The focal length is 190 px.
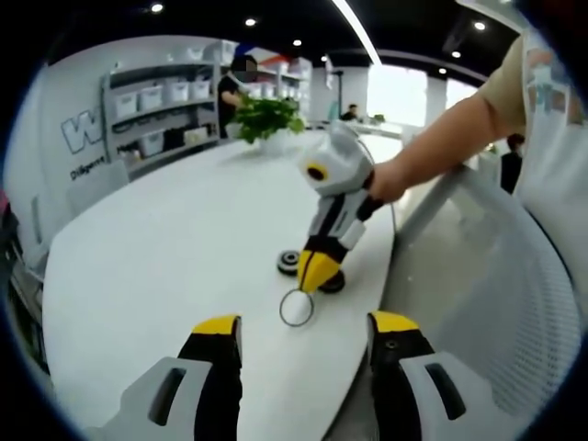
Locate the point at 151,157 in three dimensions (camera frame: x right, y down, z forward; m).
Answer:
(-1.606, -0.740, 1.549)

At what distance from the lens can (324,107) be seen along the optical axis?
173.76 inches

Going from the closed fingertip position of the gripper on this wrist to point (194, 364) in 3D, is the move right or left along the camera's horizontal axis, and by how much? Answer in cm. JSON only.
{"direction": "left", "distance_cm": 4.5}

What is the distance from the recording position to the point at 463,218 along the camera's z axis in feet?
0.722

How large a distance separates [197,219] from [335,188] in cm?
34.3

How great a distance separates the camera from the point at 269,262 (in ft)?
0.998

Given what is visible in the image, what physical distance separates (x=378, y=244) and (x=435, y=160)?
0.590ft

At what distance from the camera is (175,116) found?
6.282 ft

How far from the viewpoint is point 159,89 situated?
4.116ft

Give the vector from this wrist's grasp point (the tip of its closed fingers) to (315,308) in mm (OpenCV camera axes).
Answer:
(15, 45, 119)

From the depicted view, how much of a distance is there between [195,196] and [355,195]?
49.6 centimetres

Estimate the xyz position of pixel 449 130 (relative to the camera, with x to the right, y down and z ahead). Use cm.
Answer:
(22.2, -14.5, 20.3)

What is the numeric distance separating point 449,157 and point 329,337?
0.303m

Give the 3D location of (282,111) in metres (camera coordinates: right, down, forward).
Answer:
(-0.082, -0.511, 0.761)

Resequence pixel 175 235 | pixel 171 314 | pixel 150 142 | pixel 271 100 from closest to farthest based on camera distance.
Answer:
pixel 171 314, pixel 175 235, pixel 271 100, pixel 150 142

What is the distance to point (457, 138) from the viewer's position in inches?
7.91

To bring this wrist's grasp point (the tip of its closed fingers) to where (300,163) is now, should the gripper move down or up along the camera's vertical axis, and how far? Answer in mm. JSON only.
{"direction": "up", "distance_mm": 134}

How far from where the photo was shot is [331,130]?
19.9 centimetres

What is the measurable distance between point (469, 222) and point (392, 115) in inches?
204.52

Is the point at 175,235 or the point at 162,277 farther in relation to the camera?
the point at 175,235

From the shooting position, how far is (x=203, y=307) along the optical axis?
0.743 ft

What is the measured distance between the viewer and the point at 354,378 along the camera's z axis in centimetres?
15.6

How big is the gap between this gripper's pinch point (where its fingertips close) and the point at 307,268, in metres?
0.102

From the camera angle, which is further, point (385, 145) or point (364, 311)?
point (385, 145)

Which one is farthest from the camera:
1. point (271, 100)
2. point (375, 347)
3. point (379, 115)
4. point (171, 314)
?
point (379, 115)

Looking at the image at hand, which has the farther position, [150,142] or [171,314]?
[150,142]

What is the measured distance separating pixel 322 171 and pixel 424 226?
0.771ft
